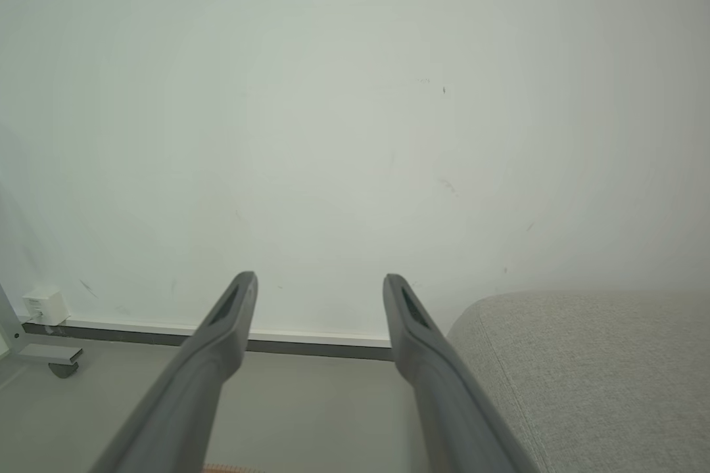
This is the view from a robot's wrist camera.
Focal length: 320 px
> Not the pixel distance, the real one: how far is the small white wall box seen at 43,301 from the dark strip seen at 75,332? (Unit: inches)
5.0in
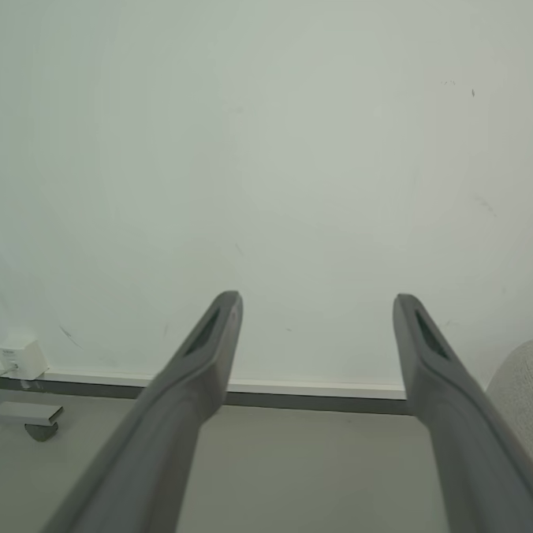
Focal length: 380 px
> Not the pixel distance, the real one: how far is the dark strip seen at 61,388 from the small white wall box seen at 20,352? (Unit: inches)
5.2in
